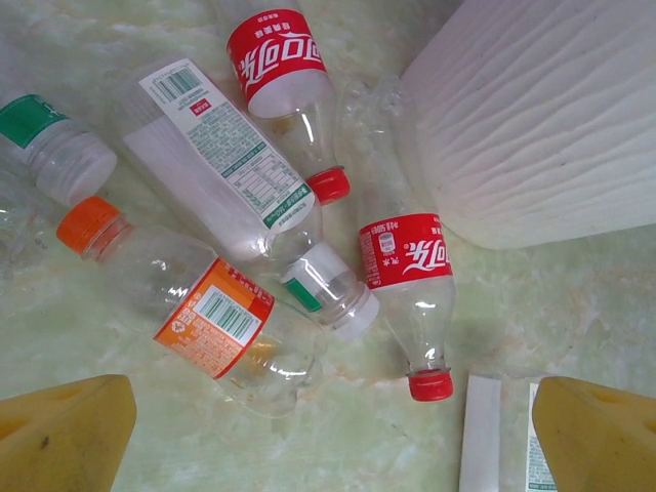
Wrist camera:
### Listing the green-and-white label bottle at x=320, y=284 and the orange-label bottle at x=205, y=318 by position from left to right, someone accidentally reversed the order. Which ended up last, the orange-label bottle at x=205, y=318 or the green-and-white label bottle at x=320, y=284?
the orange-label bottle

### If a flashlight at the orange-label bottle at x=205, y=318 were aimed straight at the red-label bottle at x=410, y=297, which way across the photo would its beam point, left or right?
right

